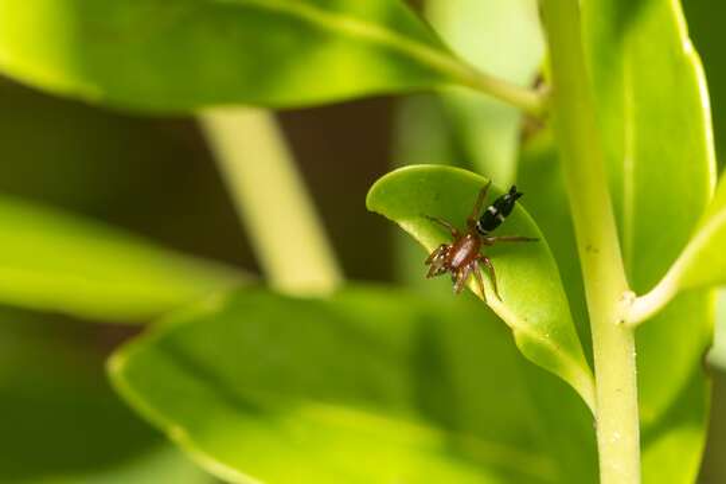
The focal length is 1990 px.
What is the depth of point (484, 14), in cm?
15.7
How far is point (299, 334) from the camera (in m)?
0.138
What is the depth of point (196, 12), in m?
0.121
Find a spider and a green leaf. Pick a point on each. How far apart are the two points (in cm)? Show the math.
Spider: pixel (473, 242), depth ≈ 10.7 cm
Green leaf: pixel (512, 262), depth ≈ 10.2 cm
Offset across the image ≈ 0.2 cm
Depth offset = 10.7 - 10.2 = 0.5 cm
Straight-line distance = √(offset across the image² + depth offset²) = √(0.2² + 0.5²) = 0.5 cm
